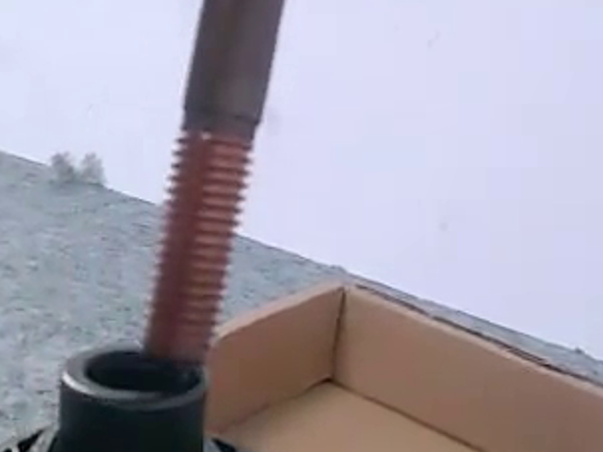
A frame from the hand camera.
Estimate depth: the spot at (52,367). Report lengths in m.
approx. 0.339 meters
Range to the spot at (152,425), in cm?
approx. 10.5 centimeters
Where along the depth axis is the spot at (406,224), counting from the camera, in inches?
approx. 19.5 inches
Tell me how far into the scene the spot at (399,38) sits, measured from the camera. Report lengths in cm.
approx. 47.9 centimeters
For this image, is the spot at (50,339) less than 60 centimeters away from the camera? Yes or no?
yes
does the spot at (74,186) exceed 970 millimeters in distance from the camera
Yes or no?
no
